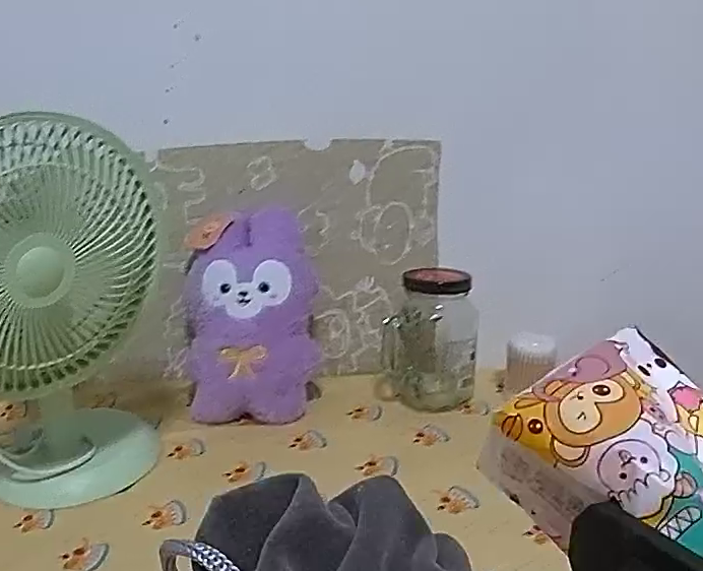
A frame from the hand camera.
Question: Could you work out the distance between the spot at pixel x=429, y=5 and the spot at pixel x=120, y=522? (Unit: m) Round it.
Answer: 0.62 m.

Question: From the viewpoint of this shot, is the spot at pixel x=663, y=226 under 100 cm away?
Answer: Yes.

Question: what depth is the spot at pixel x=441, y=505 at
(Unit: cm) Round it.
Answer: 47 cm.

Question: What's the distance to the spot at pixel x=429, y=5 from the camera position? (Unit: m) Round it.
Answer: 0.67 m.

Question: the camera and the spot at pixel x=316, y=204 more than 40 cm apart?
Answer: Yes.

